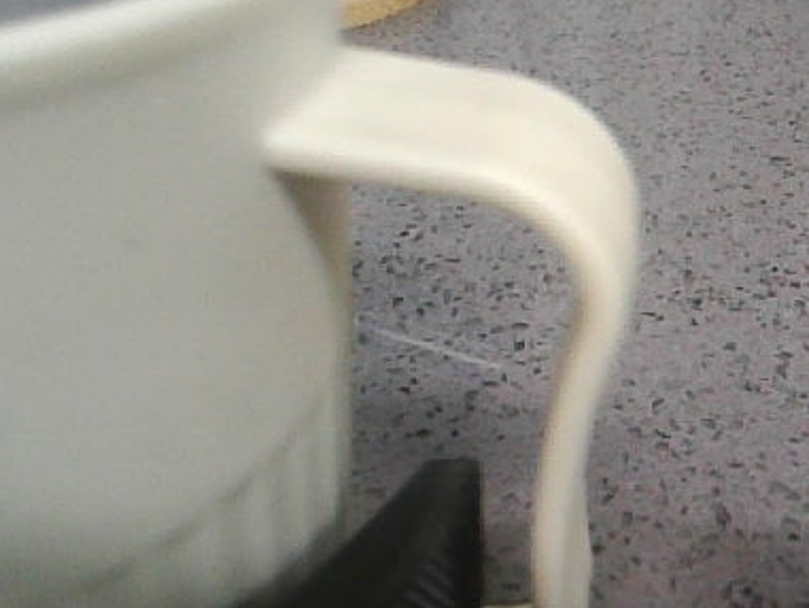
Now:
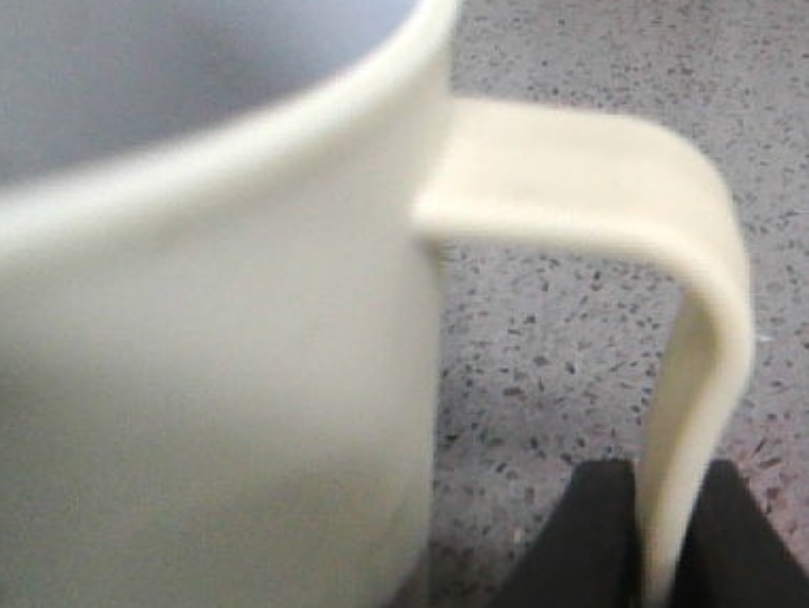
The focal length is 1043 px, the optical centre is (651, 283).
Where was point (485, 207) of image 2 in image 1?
moved
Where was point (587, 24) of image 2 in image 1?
out of view
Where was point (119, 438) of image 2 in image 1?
out of view
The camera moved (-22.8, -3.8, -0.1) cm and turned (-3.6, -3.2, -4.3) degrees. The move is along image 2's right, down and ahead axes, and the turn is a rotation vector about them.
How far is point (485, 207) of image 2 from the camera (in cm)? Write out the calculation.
Same point in image 1: it moved, so can't triangulate
Depth by eye ≈ 7.5 cm
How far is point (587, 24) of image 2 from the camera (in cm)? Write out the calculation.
Same point in image 1: out of view, so can't triangulate
Depth by eye ≈ 29.7 cm
